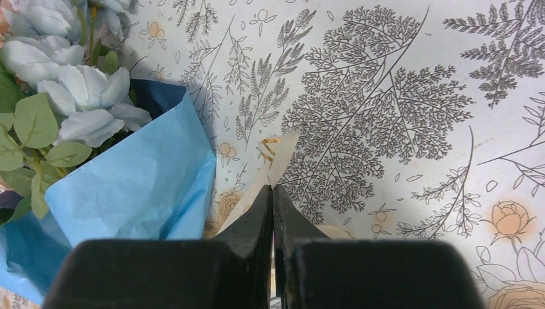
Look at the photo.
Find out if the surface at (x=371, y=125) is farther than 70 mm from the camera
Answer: Yes.
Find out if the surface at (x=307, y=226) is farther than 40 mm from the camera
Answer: Yes.
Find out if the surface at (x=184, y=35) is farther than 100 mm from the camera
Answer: Yes.
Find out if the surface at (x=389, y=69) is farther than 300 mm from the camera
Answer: No.
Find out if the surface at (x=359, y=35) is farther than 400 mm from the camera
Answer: No.
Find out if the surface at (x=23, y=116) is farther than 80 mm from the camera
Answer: Yes.
